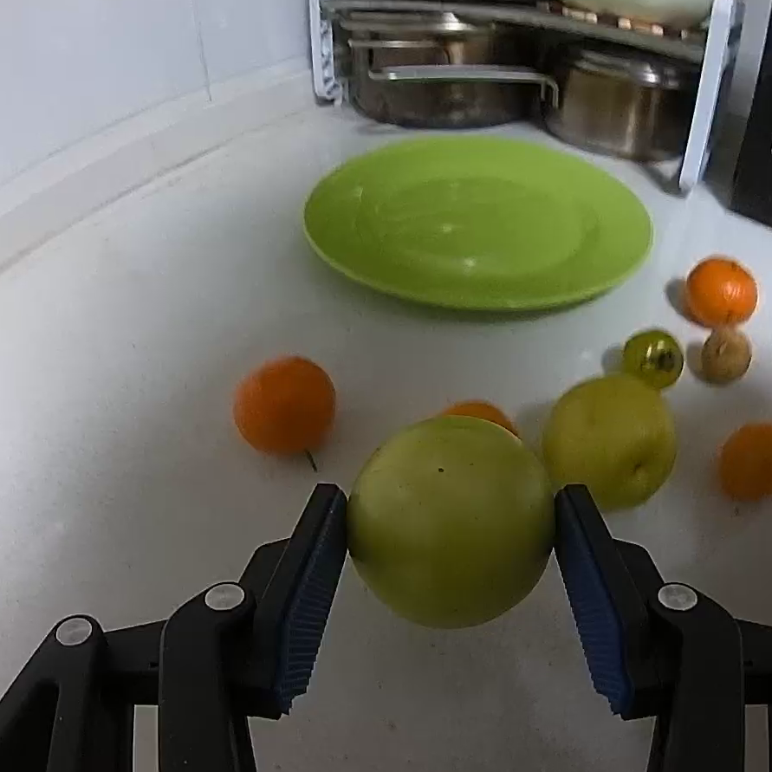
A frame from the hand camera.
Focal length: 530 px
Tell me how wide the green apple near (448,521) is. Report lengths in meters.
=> 0.044 metres, roughly.
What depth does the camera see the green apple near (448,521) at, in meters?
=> Looks like 0.100 metres.
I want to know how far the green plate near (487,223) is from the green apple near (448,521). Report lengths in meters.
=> I'd say 0.263 metres.
